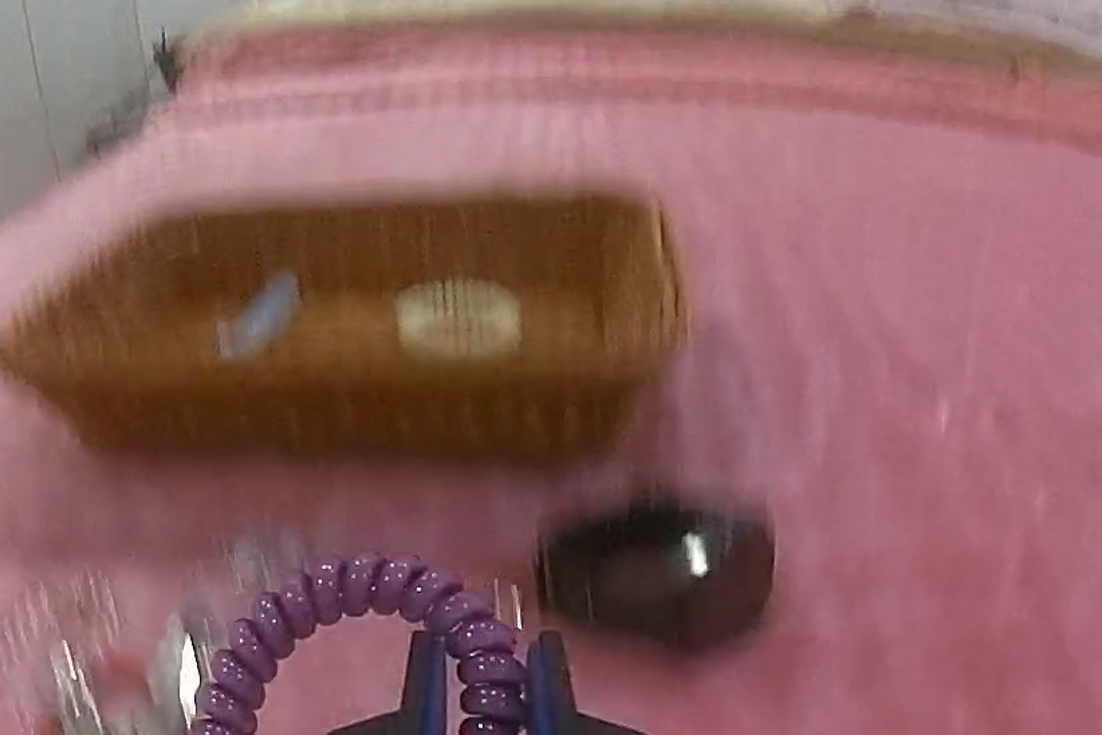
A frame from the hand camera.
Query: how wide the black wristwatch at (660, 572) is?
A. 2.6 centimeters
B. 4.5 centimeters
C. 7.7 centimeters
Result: B.
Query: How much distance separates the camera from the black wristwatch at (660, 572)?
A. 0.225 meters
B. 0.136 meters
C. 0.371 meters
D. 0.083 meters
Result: A.
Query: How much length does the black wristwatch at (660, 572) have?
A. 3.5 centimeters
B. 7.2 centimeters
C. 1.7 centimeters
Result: B.
